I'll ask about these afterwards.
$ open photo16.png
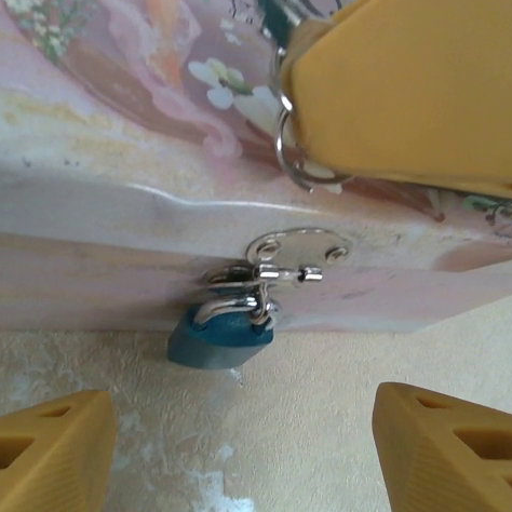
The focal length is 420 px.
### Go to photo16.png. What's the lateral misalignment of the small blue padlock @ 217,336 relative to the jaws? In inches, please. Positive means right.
-0.2

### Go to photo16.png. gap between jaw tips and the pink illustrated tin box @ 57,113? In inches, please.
2.7

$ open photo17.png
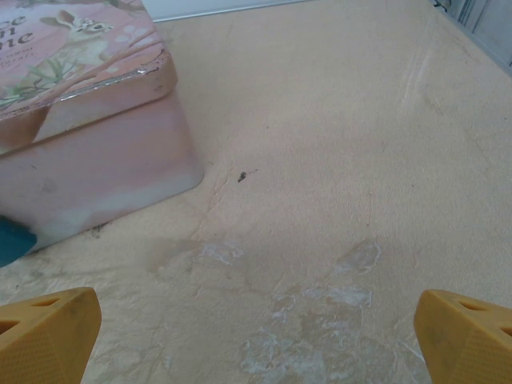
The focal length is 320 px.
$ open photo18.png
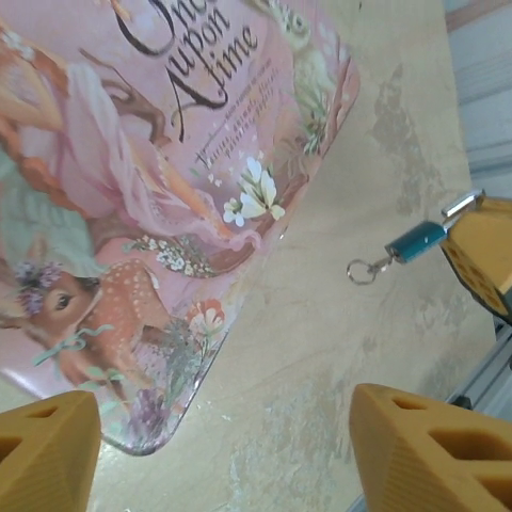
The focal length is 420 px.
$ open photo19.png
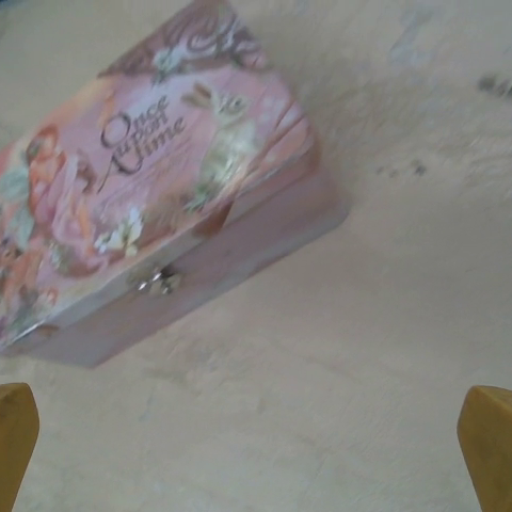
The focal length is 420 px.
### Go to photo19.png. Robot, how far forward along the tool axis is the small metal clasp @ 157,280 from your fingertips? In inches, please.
5.8

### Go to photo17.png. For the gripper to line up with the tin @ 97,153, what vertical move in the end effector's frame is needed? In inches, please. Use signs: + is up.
+0.7

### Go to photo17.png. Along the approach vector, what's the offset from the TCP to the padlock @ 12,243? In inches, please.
2.5

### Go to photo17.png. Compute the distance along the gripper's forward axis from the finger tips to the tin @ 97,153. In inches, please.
3.1

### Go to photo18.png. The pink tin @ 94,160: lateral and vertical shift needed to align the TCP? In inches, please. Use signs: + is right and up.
-1.8, +1.5

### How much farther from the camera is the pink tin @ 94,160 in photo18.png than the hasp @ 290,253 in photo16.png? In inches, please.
2.3

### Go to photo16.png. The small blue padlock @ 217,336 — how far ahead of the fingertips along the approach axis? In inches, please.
0.8

